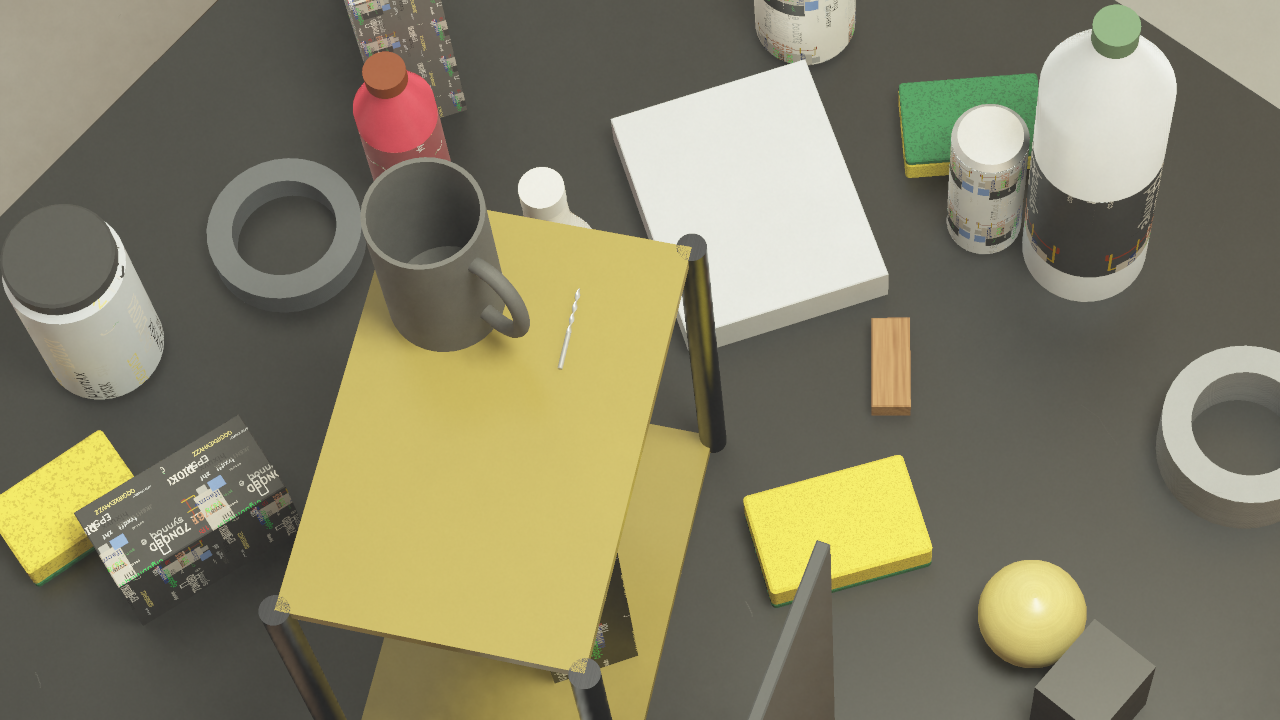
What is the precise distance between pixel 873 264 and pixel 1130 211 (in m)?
0.20

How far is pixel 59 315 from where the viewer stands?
6.875 feet

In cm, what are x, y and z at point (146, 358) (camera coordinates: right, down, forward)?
(-34.8, -0.1, 219.9)

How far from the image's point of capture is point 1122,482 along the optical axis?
2.15 metres

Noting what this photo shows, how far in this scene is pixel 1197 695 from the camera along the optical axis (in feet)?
6.82

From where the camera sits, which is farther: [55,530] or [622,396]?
[55,530]

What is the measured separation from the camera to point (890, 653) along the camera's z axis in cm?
210.5

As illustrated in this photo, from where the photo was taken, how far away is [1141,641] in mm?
2097

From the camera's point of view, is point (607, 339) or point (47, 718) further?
point (47, 718)

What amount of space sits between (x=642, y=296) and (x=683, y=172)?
354mm

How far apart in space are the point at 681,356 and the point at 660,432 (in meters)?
0.06

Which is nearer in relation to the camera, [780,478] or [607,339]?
[607,339]

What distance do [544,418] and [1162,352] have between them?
21.07 inches

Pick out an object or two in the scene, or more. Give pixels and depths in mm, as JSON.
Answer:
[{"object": "ball", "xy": [1031, 613], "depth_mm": 2037}]

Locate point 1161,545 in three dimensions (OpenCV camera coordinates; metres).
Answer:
(0.356, 0.127, 2.124)

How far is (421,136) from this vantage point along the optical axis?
7.121 feet

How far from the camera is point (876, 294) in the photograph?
2208mm

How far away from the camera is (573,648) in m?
1.80
